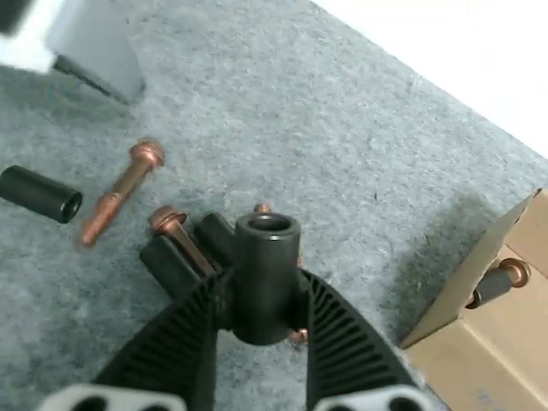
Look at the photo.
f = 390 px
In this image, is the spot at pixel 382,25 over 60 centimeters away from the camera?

Nope

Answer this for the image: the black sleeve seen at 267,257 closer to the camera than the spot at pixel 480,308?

Yep

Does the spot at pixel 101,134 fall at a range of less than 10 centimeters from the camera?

Nope

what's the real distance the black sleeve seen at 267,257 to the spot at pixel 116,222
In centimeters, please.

12 centimeters

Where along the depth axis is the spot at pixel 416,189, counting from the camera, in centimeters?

30 centimeters

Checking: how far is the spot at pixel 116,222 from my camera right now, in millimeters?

200 millimeters

